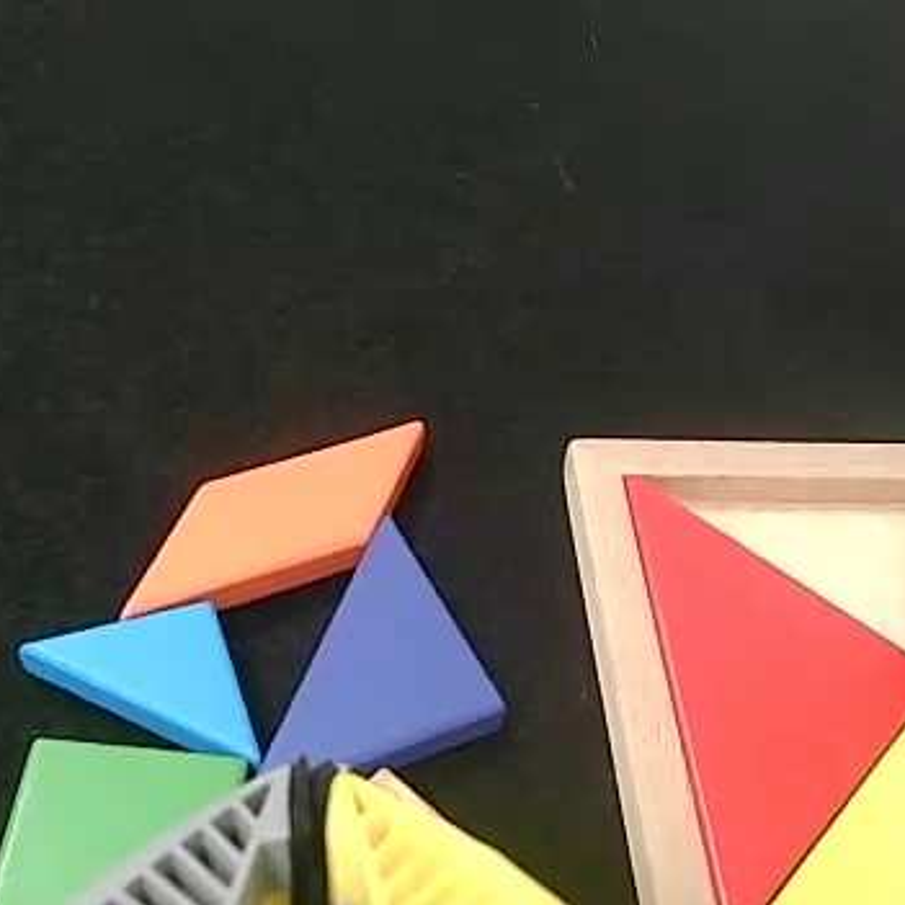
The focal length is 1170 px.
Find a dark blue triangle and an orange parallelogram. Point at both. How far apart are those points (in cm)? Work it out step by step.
Dark blue triangle: at (390, 658), depth ≈ 19.7 cm
Orange parallelogram: at (279, 516), depth ≈ 21.4 cm
Gap in the image plane ≈ 3.2 cm
Depth gap = 21.4 − 19.7 = 1.7 cm
Total distance = √(gap in the image plane² + depth gap²) = √(3.2² + 1.7²) = 3.6 cm
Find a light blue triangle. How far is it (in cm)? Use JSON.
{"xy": [150, 676], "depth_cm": 19.1}
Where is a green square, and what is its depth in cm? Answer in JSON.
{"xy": [88, 826], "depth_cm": 17.5}
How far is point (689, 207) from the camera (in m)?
0.29
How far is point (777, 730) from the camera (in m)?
0.19
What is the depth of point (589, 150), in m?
0.30
